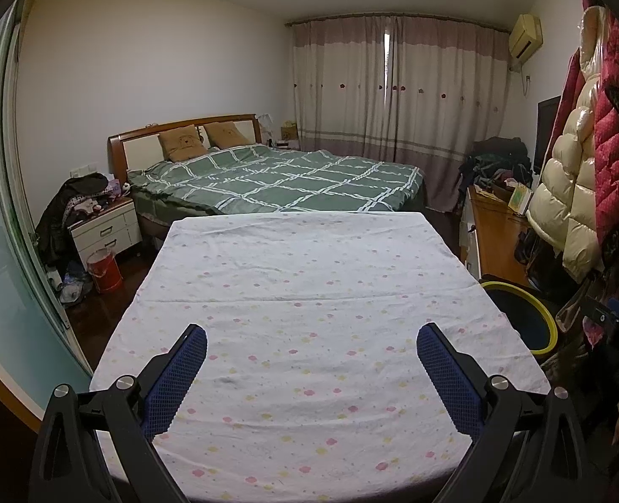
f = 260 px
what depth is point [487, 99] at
approx. 211 centimetres
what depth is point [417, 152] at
approx. 281 centimetres
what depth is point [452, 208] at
approx. 281 centimetres
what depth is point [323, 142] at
approx. 336 centimetres
